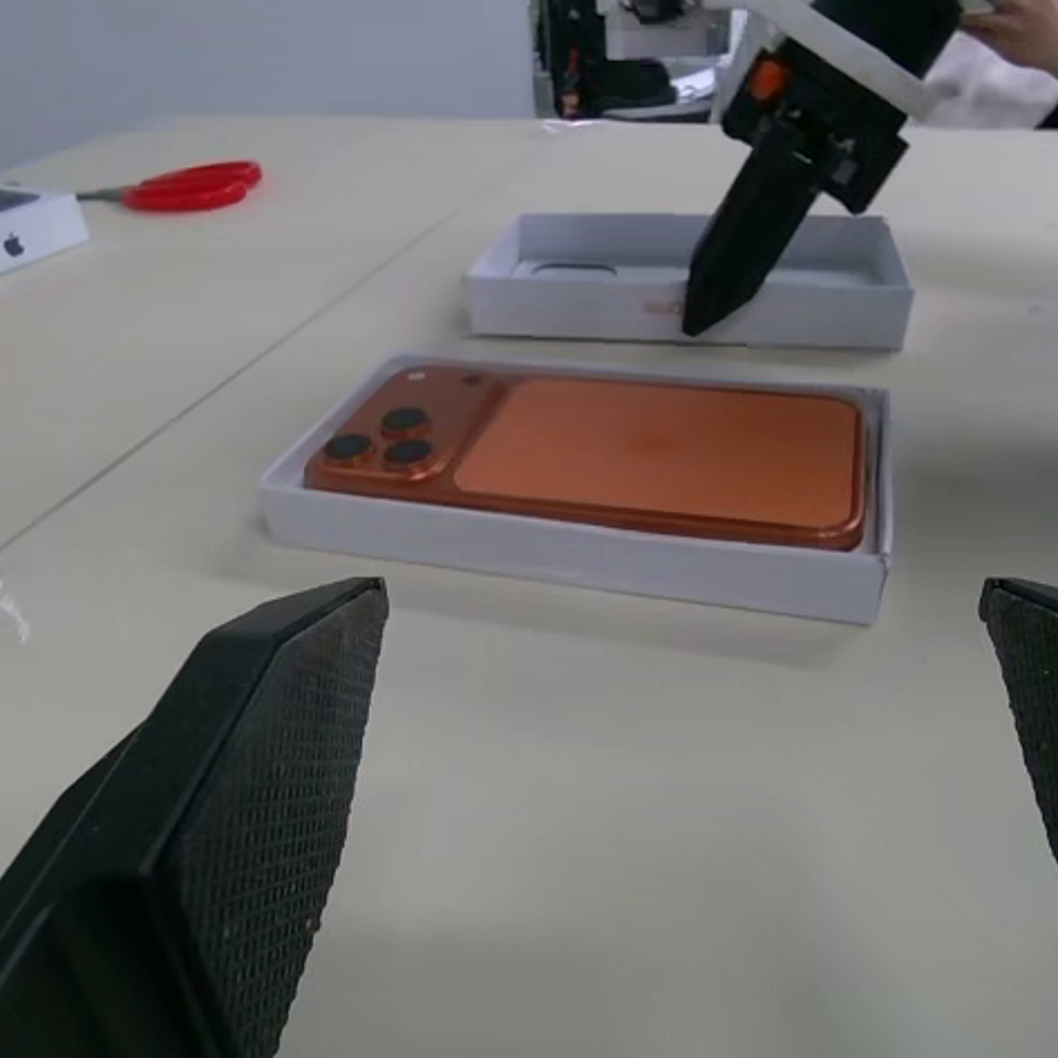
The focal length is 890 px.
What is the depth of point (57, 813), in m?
0.061
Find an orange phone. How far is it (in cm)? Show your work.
Pixel: (652, 457)
Edges: (339, 430), (865, 475)
Size in pixels = sqrt((865 - 339)**2 + (475 - 430)**2) = 528 px
Physical size ~ 15.9 cm
Depth = focal length * physical size / size in pixels = 890 * 15.9 / 528 = 26.8 cm
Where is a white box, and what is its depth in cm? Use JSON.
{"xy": [810, 582], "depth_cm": 21.9}
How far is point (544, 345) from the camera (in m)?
0.367
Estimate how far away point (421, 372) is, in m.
0.306
